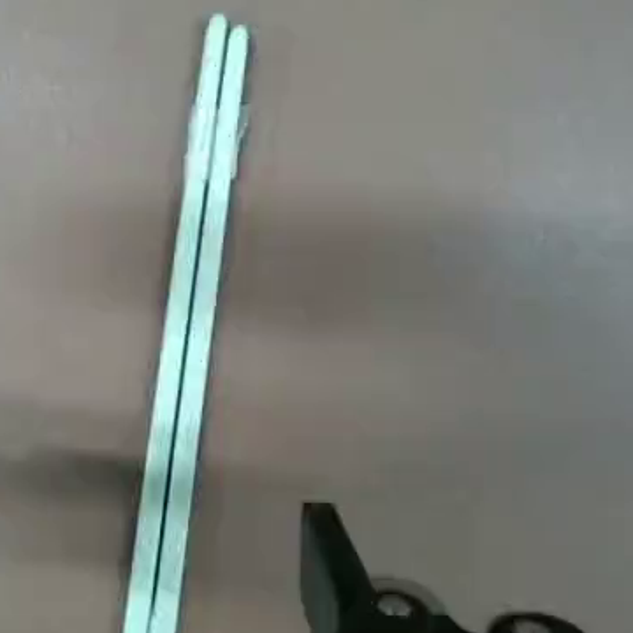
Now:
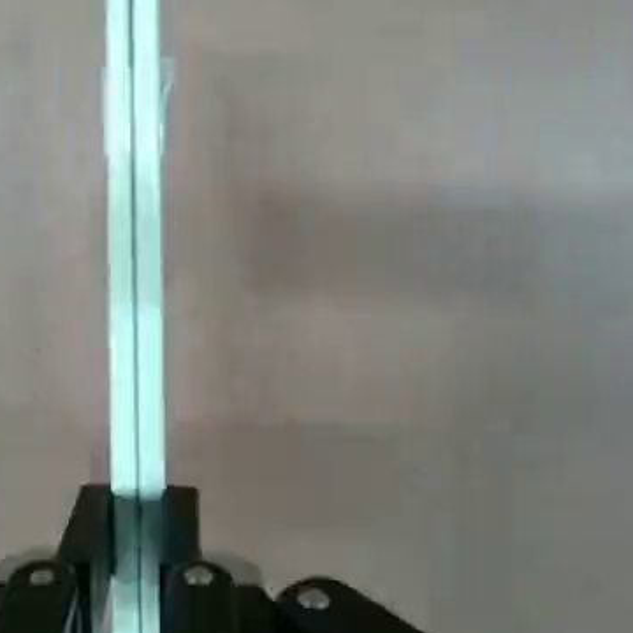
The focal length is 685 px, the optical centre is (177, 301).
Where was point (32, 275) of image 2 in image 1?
[168, 166]
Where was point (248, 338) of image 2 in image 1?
[415, 268]
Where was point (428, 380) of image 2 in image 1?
[615, 337]
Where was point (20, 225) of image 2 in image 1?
[161, 104]
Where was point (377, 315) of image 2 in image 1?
[568, 255]
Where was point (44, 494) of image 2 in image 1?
[149, 435]
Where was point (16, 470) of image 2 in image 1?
[119, 403]
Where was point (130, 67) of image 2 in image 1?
moved
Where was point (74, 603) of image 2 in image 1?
on the gripper
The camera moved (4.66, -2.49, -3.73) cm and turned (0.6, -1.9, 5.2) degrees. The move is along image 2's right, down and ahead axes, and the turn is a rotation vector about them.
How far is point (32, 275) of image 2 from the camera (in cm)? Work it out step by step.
Same point in image 1: (168, 166)
Lens distortion: small
With the camera's turn undone = (168, 166) rotated by (-0.6, 1.9, -5.2) degrees = (179, 174)
Disparity in x = 179 - 32 = 147 px
Pixels from centre = 179 - 177 = 2 px
Depth = (focal length * move right - pixels from centre * move ahead) / disparity = (685 * 4.66 - 2 * (-3.73)) / 147 = (3192.1 - (-7.46)) / 147 = 3199.56 / 147 = 21.8 cm
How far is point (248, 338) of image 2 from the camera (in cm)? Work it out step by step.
Same point in image 1: (415, 268)
Lens distortion: small
With the camera's turn undone = (415, 268) rotated by (-0.6, 1.9, -5.2) degrees = (437, 252)
Disparity in x = 437 - 248 = 189 px
Pixels from centre = 437 - 177 = 260 px
Depth = (focal length * move right - pixels from centre * move ahead) / disparity = (685 * 4.66 - 260 * (-3.73)) / 189 = (3192.1 - (-969.8)) / 189 = 4161.9 / 189 = 22.0 cm
